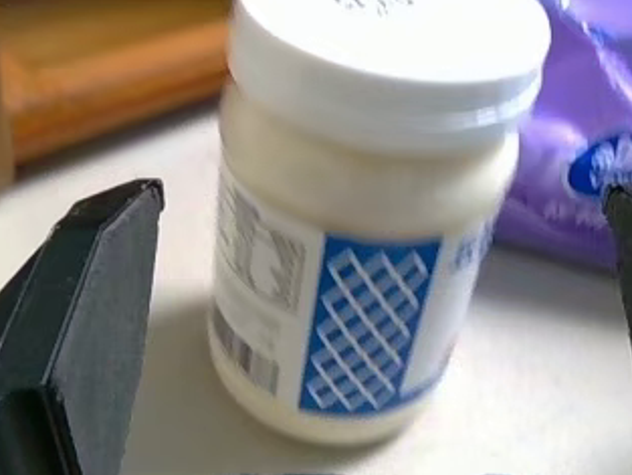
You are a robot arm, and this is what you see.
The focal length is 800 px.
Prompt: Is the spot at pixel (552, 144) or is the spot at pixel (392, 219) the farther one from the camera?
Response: spot at pixel (552, 144)

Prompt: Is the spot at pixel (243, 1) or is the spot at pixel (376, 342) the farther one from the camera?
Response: spot at pixel (376, 342)

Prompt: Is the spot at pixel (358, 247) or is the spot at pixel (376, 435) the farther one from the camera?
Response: spot at pixel (376, 435)

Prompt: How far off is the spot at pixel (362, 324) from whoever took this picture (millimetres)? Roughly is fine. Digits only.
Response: 159

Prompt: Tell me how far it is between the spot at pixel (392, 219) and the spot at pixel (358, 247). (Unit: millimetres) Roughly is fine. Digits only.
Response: 9

